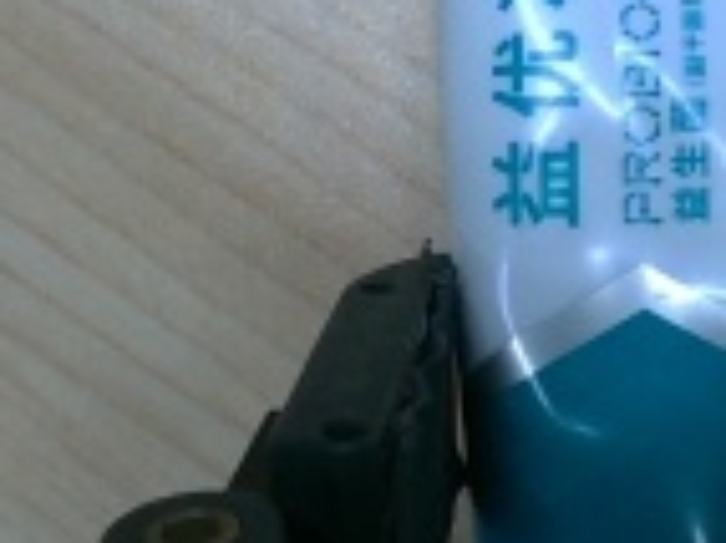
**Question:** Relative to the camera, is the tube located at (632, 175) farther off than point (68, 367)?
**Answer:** no

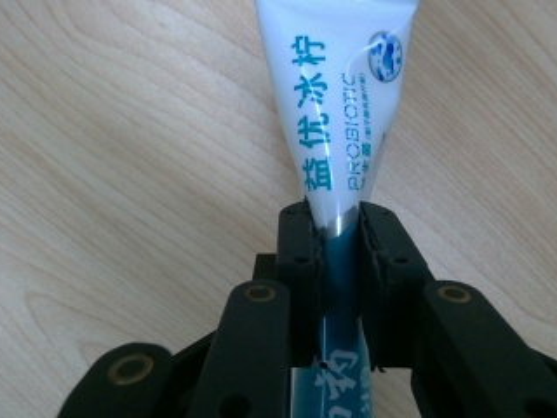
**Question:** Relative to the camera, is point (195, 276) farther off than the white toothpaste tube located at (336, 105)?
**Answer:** yes

